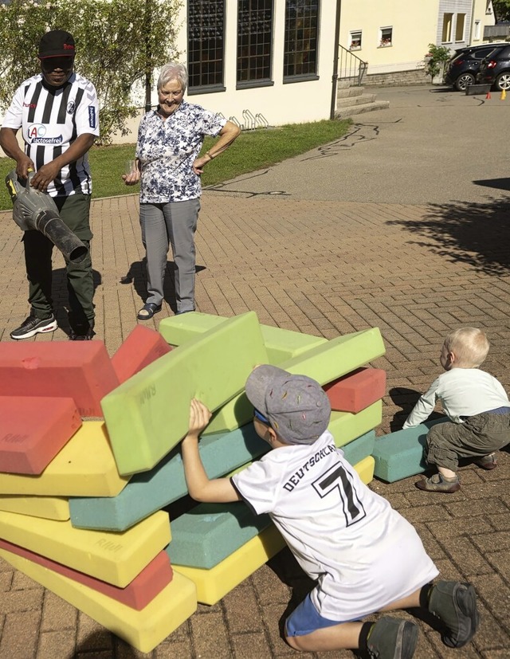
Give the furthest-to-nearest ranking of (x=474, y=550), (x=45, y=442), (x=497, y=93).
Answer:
(x=497, y=93), (x=474, y=550), (x=45, y=442)

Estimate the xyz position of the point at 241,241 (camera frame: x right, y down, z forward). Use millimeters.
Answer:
(-169, -1064, 9031)

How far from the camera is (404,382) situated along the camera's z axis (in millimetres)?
5059

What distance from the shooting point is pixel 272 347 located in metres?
3.73

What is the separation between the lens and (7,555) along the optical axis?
3.28 meters

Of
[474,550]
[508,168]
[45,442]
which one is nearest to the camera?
[45,442]

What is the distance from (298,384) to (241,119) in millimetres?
18066

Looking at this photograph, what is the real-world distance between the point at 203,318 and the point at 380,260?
4427 millimetres

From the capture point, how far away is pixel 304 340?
379 cm

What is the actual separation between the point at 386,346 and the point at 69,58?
121 inches

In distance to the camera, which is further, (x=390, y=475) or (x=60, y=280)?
(x=60, y=280)

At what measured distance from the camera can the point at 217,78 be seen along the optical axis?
19.1 m

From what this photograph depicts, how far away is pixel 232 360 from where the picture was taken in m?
3.05

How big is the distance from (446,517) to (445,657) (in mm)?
913

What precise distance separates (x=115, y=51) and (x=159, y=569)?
16660 mm

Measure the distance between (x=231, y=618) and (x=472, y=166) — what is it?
41.5 feet

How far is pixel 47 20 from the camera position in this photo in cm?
1623

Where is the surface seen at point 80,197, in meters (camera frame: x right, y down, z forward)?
(-1.29, -0.97, 5.47)

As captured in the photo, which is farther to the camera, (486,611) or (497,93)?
(497,93)

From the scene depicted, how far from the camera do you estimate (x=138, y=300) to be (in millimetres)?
6961

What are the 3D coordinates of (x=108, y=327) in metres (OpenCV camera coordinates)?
(-1.23, -0.02, 6.26)

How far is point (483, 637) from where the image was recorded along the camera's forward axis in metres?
2.83

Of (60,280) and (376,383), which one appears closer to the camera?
(376,383)
